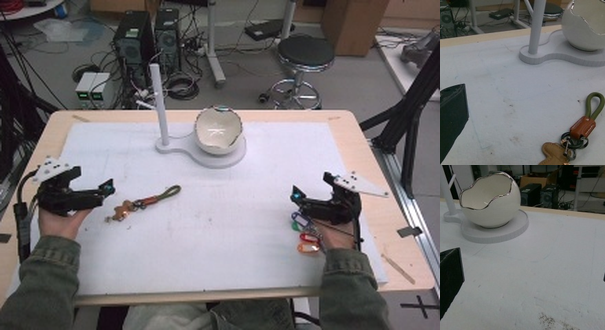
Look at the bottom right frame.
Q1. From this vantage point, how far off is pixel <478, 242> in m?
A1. 0.31 metres

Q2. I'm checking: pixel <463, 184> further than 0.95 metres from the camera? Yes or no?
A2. yes

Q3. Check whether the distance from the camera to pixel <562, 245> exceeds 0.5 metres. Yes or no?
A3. no

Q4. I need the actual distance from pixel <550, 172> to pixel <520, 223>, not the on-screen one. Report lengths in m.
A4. 2.67 metres

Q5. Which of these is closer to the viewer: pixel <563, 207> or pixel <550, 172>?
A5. pixel <563, 207>

